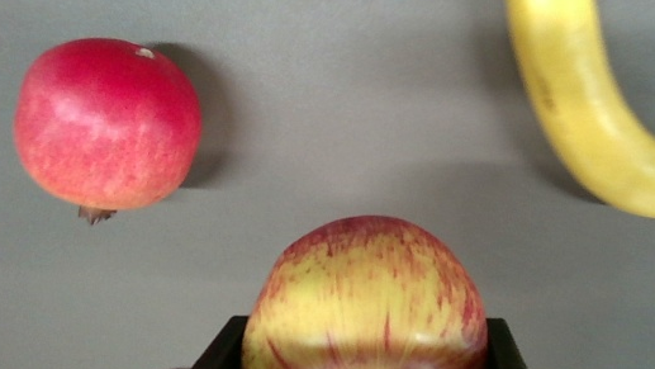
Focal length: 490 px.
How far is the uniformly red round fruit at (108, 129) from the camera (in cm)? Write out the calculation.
Physical size ≈ 7.6 cm
Edge pixels: (82, 39), (131, 208)
Size in the image = √((131 − 82)² + (208 − 39)²) = 176 px
Depth = focal length × physical size ÷ size in the image = 490 × 7.6 ÷ 176 = 21.2 cm
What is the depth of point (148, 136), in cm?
20.6
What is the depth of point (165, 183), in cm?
22.3
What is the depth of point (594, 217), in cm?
27.6
